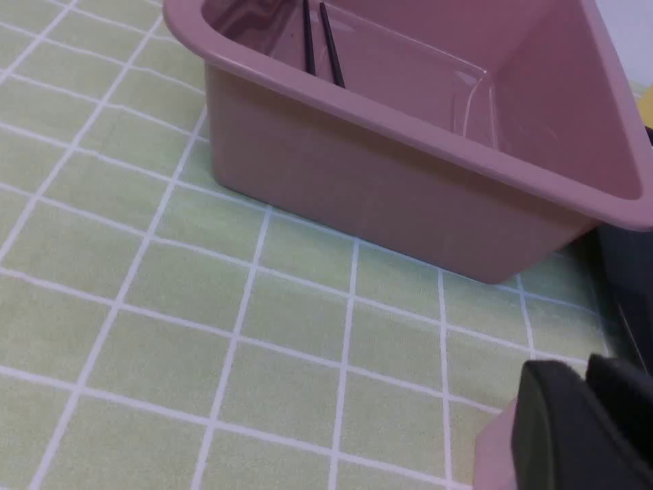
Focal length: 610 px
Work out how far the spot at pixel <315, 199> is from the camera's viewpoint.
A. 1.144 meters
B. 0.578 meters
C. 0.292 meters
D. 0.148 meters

C.

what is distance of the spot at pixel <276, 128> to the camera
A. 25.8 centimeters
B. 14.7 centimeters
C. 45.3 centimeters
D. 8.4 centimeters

A.

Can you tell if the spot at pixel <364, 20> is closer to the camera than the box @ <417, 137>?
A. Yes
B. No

B.

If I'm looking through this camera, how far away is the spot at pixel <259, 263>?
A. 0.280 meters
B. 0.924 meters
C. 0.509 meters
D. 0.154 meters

A.

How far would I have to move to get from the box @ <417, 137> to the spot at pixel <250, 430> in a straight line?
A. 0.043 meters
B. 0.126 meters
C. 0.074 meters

B.

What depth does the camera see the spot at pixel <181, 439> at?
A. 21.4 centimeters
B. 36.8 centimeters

A.

